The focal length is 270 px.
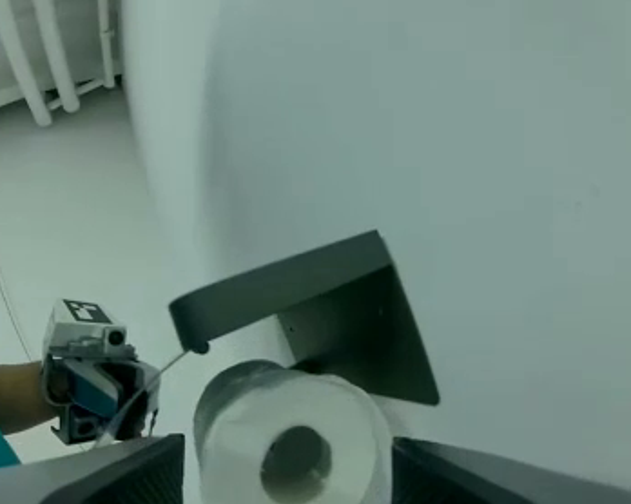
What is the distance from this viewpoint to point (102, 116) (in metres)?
1.268

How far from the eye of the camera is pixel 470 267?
10.5 centimetres

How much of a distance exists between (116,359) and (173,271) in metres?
1.003

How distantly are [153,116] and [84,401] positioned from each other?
2.306 feet

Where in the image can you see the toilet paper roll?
(294, 461)

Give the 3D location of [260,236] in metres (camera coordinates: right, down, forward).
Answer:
(-0.054, -0.016, 0.270)

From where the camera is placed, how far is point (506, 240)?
0.090 m

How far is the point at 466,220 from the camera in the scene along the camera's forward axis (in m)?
0.102

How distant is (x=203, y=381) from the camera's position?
1018mm

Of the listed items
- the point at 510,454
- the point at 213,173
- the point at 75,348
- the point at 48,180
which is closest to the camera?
the point at 510,454

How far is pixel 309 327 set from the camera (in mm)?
227

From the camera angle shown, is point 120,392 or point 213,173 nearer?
point 120,392

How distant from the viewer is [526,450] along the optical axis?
8.7 centimetres

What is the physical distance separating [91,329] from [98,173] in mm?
1338

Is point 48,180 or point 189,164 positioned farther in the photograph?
point 48,180

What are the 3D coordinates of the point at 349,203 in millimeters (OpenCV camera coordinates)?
(19, -27, 156)

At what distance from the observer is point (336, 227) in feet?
0.558

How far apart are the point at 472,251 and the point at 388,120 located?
6.6 cm
